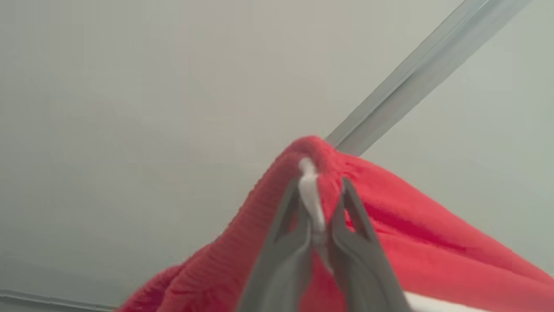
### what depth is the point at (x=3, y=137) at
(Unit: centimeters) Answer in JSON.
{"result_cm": 42.8}

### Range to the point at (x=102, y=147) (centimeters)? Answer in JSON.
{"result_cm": 45.9}

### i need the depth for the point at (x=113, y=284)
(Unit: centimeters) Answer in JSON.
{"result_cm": 64.8}

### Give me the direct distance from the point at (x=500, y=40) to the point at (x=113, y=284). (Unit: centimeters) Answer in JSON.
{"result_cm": 72.9}

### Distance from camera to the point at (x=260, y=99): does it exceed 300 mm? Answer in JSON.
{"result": true}

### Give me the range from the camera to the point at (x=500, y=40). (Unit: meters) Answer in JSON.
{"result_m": 0.447}

